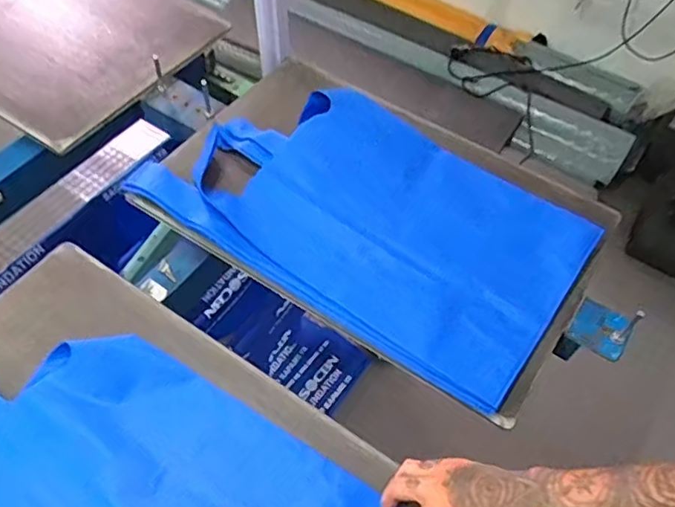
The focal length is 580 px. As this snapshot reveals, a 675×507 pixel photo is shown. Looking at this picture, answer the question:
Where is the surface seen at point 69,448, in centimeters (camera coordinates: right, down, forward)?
(-28.1, 20.5, 59.7)

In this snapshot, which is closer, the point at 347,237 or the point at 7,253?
the point at 347,237

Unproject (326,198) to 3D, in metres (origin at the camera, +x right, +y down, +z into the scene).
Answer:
(-0.016, -0.077, 0.831)

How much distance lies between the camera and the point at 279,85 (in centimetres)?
100.6

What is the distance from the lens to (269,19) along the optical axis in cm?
100.7

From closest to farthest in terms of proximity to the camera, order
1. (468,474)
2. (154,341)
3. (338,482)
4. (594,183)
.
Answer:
(468,474), (338,482), (154,341), (594,183)

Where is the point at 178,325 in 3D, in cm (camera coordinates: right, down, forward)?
(-19.3, 8.8, 70.0)

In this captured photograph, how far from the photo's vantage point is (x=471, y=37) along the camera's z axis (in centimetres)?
199.3

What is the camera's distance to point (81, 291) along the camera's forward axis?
0.730 metres

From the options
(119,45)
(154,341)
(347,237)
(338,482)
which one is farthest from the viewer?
(119,45)

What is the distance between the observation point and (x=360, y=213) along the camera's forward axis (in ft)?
2.710

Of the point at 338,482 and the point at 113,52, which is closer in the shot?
the point at 338,482

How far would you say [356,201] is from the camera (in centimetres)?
84.4

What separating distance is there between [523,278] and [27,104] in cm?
77.5

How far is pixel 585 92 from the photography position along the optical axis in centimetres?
192.9

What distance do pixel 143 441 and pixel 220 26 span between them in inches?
28.77

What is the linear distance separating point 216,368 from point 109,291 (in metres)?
0.180

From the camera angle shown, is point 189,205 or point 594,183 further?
point 594,183

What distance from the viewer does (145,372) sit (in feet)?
2.147

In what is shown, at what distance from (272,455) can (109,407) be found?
18.7 centimetres

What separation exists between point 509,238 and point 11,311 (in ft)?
2.137

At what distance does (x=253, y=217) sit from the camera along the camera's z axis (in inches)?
31.20

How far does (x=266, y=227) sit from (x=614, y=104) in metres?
1.580
